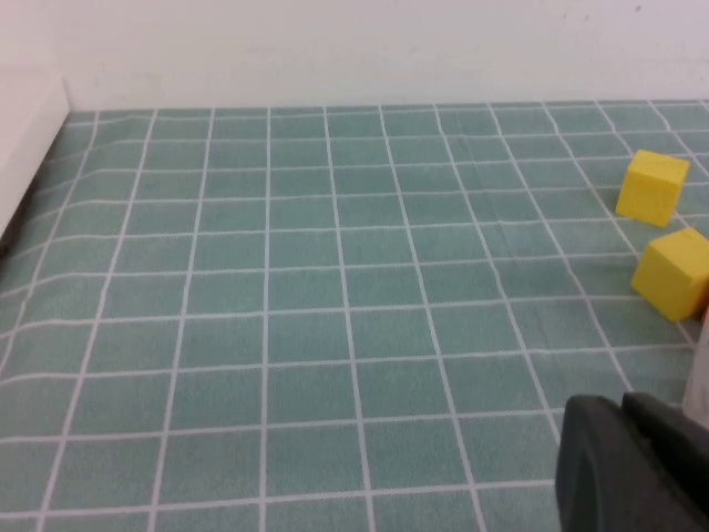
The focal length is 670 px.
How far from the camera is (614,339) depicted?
1.299ft

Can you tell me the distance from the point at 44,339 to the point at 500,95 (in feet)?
1.46

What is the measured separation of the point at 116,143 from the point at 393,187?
0.772ft

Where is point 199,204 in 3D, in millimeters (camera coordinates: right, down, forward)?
(-116, -51, 497)

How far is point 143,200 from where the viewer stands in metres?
0.50

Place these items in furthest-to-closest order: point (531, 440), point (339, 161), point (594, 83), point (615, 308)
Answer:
1. point (594, 83)
2. point (339, 161)
3. point (615, 308)
4. point (531, 440)

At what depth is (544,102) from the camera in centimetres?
63.5

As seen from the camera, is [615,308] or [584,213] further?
[584,213]

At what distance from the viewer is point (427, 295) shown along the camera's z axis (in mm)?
423

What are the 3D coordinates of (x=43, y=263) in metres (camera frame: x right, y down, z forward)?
(-0.206, -0.007, 0.445)

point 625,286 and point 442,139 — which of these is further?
point 442,139

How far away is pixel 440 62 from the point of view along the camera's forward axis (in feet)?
2.00

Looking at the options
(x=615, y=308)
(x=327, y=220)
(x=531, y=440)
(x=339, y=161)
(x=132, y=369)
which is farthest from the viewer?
(x=339, y=161)

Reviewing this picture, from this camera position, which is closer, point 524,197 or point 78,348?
point 78,348

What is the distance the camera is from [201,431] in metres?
0.34

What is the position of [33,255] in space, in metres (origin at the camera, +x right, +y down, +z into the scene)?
(-0.216, -0.012, 0.453)

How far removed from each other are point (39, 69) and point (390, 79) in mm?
305

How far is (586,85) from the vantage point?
63.3 centimetres

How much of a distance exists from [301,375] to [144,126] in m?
0.32

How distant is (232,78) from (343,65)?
10.0 centimetres

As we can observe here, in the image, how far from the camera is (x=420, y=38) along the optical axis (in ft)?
1.94

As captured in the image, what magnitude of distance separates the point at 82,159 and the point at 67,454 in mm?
293

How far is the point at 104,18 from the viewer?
0.56 m
